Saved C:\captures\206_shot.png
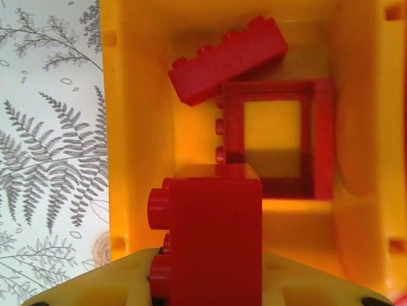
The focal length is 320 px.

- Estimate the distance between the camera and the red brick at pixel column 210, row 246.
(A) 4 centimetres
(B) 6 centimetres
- (B)
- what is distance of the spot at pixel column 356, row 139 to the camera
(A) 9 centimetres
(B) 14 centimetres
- (B)
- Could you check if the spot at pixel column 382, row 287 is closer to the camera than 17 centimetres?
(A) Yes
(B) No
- (A)
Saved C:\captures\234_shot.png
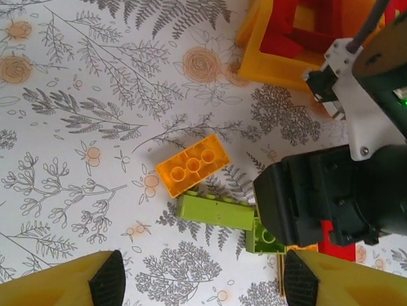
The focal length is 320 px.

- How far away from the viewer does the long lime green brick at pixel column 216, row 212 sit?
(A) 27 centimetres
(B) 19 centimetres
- (A)
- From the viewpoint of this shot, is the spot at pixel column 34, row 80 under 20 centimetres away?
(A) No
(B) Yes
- (A)
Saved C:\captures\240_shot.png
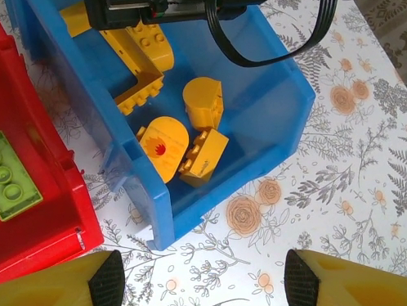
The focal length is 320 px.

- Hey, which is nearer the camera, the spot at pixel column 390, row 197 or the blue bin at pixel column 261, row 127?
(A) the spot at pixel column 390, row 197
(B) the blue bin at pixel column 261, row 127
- (B)
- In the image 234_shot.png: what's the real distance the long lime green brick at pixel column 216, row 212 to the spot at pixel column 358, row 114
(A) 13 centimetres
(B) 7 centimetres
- (A)
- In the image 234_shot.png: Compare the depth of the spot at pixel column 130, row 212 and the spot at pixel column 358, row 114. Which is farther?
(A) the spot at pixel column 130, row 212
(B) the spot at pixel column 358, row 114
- (A)
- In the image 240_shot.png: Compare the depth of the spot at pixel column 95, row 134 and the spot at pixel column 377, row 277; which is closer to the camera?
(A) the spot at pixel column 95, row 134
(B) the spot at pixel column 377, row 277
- (B)
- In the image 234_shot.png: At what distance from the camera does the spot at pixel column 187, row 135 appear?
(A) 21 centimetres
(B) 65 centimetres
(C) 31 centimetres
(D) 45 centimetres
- (C)
